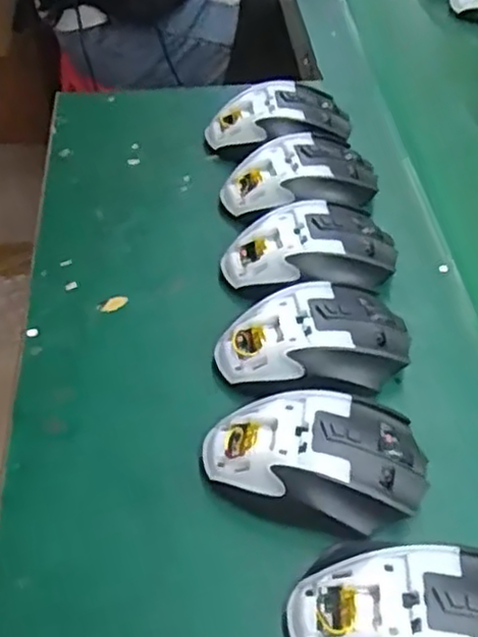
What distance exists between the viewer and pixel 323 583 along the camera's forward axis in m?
0.329

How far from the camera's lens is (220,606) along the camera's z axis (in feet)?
1.107

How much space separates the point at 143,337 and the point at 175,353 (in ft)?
0.086

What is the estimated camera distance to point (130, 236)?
0.528 meters

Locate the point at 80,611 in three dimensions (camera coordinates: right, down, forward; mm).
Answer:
(-79, 144, 329)

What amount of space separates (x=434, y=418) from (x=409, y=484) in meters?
0.073

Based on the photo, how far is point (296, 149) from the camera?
1.738 ft

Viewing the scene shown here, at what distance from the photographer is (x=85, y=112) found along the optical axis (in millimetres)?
625

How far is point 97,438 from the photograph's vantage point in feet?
1.331

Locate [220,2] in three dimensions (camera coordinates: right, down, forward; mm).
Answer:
(-32, -476, 1066)

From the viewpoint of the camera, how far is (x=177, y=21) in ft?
3.504

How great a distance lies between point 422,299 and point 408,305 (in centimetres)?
1.2

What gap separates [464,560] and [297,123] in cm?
36.3

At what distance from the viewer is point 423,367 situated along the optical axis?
17.46 inches

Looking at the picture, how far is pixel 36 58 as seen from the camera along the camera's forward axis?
1589 millimetres

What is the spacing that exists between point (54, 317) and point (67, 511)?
0.472 feet

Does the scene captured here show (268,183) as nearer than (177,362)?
No

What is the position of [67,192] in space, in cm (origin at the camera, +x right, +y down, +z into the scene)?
(-14.0, -10.1, 55.4)

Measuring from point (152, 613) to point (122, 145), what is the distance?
399mm
